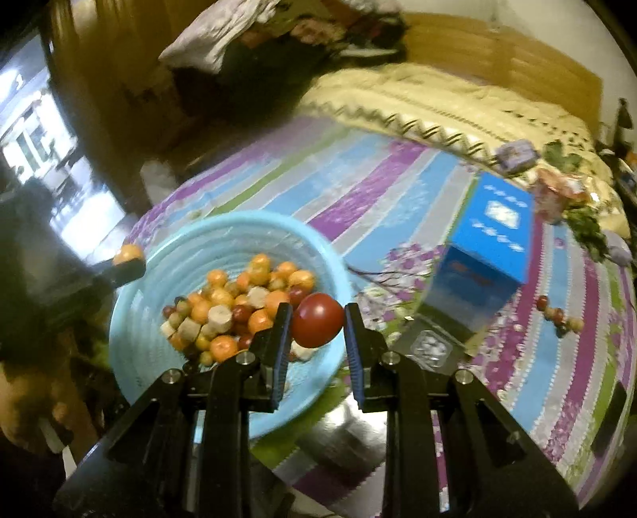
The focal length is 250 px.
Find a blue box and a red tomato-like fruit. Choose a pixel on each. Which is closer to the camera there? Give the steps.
Blue box: pixel (490, 247), depth: about 18.0 cm
Red tomato-like fruit: pixel (317, 325), depth: about 11.0 cm
Depths: 11.0 < 18.0
Answer: red tomato-like fruit
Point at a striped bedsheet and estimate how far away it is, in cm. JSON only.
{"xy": [378, 191], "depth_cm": 54.4}
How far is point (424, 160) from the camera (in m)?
0.608
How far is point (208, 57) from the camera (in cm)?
77.7
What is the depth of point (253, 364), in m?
0.077
